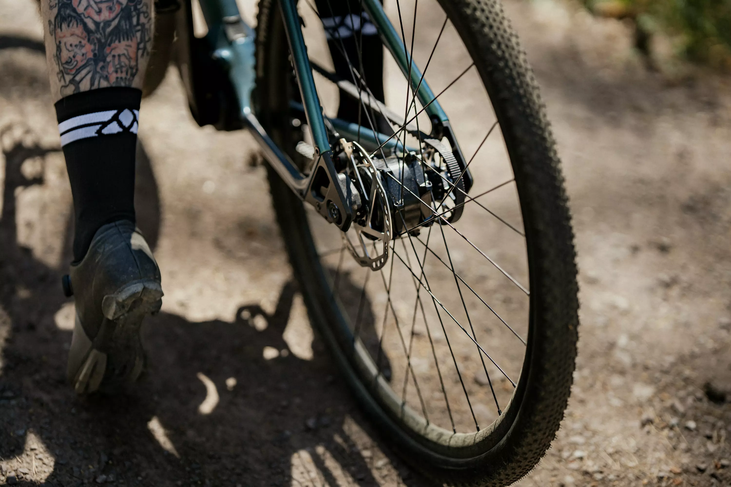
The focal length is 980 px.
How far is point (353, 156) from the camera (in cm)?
105.6
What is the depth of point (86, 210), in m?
1.025
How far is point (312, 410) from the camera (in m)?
1.249
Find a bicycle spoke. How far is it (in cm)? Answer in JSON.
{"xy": [468, 318], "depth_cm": 104.2}
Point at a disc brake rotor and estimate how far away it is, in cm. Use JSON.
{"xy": [368, 214], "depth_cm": 104.0}
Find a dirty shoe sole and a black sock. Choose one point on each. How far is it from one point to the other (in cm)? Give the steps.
Dirty shoe sole: pixel (114, 341), depth: about 106.9 cm
Black sock: pixel (99, 157), depth: about 101.8 cm
Offset in the image plane: about 19.7 cm
Depth offset = 106.9 - 101.8 = 5.1 cm
Straight-line distance = sqrt(offset in the image plane^2 + depth offset^2) = sqrt(19.7^2 + 5.1^2) = 20.3 cm
